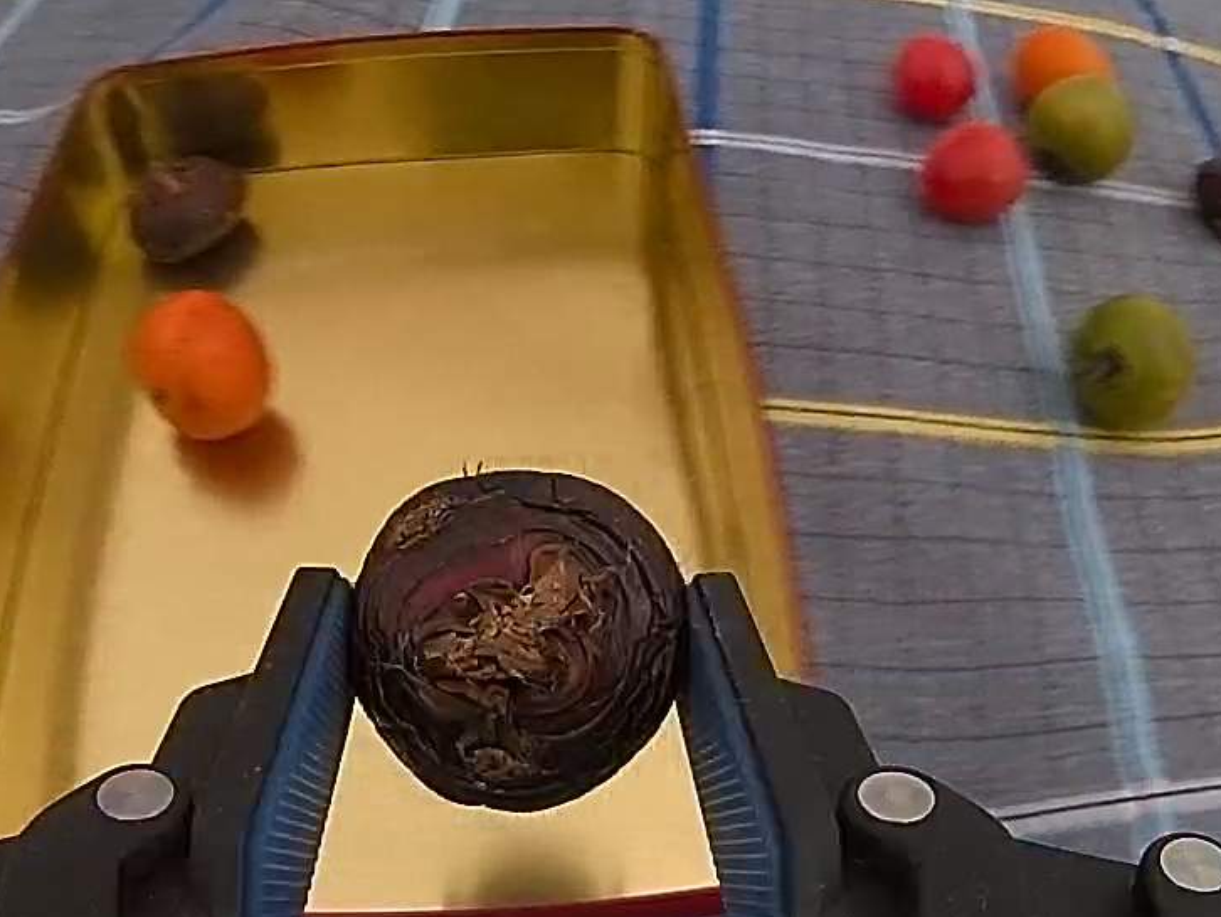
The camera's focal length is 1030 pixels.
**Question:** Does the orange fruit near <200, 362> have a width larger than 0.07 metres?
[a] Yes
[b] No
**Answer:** b

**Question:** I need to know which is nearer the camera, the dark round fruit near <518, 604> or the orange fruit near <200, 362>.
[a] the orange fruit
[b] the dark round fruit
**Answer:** b

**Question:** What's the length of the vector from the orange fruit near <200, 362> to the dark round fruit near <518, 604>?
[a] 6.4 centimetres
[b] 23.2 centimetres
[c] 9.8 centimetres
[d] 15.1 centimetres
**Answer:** d

